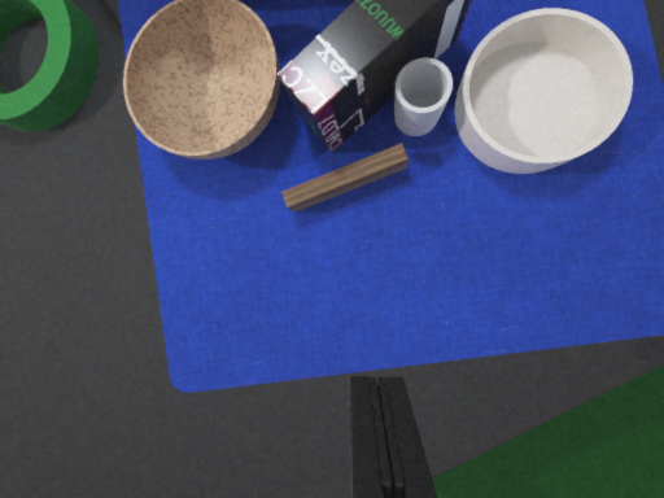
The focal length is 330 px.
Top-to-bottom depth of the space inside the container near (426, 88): 3.1 cm
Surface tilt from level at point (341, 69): 0 degrees
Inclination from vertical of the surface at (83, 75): 0 degrees
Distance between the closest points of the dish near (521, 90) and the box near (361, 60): 2.0 cm
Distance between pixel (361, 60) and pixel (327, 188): 7.4 cm
